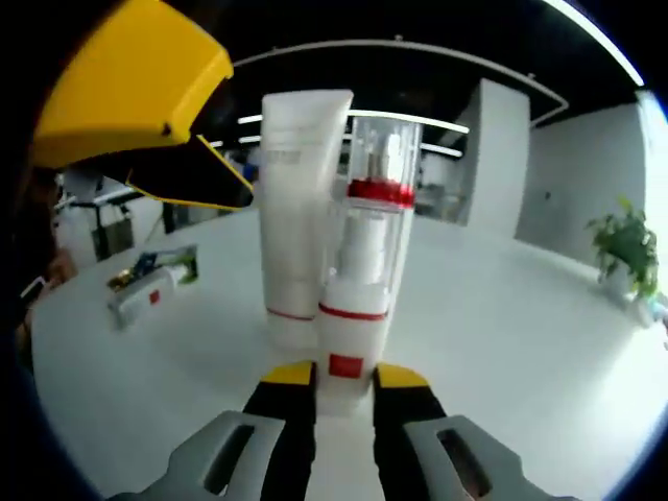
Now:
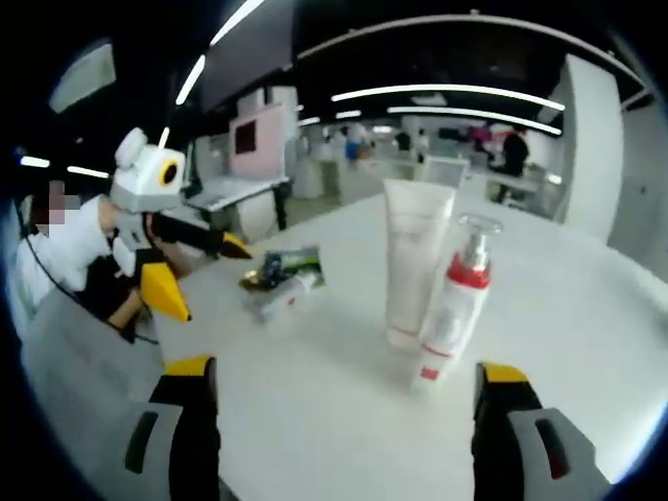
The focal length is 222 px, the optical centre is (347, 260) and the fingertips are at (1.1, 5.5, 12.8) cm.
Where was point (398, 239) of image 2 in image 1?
[273, 162]
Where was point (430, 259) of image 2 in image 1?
[319, 184]
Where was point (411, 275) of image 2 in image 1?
[292, 206]
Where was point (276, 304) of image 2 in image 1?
[137, 298]
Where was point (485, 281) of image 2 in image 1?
[406, 193]
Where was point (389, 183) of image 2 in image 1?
[267, 100]
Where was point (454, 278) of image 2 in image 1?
[356, 194]
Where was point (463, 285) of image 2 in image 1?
[371, 201]
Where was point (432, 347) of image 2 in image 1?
[337, 305]
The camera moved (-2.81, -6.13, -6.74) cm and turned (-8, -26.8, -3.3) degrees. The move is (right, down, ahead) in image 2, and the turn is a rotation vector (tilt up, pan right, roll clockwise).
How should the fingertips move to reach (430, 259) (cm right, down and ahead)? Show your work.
In image 1: (319, 184)
Lens distortion: small
Without the rotation = (319, 184) rotated by (8, 26.8, 3.3) degrees = (434, 143)
Disparity in y = 143 − 259 = -116 px
Pixels from centre = 143 − 260 = -117 px
Depth = (focal length × move down − pixels from centre × move ahead) / disparity = (222 × (-6.13) − (-117) × (-6.74)) / (-116) = (-1360.86 − 788.58) / (-116) = -2149.44 / (-116) = 18.5 cm
Right of the camera ≈ 7.3 cm
Down from the camera ≈ -0.1 cm
From the fingertips = (right, down, depth) − fingertips = (7.3, -0.1, 18.5) − (1.1, 5.5, 12.8) = (6.2, -5.6, 5.7) cm
Between the fingers? no
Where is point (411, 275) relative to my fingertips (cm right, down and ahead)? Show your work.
In image 1: (292, 206)
Lens distortion: small
Without the rotation = (292, 206) rotated by (8, 26.8, 3.3) degrees = (402, 171)
Disparity in y = 171 − 275 = -104 px
Pixels from centre = 171 − 260 = -89 px
Depth = (focal length × move down − pixels from centre × move ahead) / disparity = (222 × (-6.13) − (-89) × (-6.74)) / (-104) = (-1360.86 − 599.86) / (-104) = -1960.72 / (-104) = 18.9 cm
Right of the camera ≈ 5.6 cm
Down from the camera ≈ 1.2 cm
From the fingertips = (right, down, depth) − fingertips = (5.6, 1.2, 18.9) − (1.1, 5.5, 12.8) = (4.5, -4.3, 6.1) cm
Between the fingers? no
